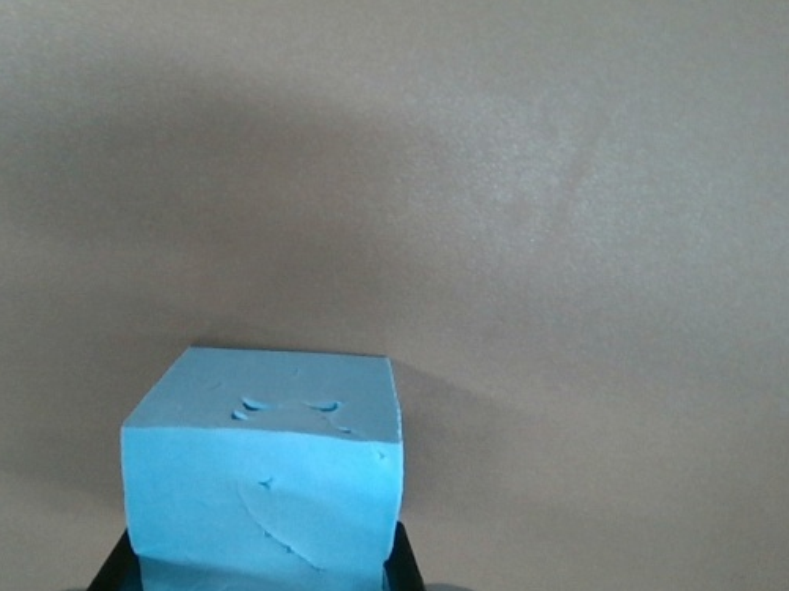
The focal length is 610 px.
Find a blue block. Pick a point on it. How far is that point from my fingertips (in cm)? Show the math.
Where the fingertips would meet: pixel (264, 550), depth ≈ 16.4 cm
Blue block: pixel (263, 456), depth ≈ 12.8 cm
Ahead = object depth - fingertip depth = 12.8 - 16.4 = -3.6 cm
Right of the fingertips ≈ 0.2 cm
Down from the fingertips ≈ -3.3 cm
Total distance = sqrt(ahead^2 + right^2 + down^2) = sqrt((-3.6)^2 + 0.2^2 + (-3.3)^2) = 4.9 cm
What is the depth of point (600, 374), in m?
0.175
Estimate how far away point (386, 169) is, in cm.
16.4
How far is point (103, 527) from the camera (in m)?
0.200
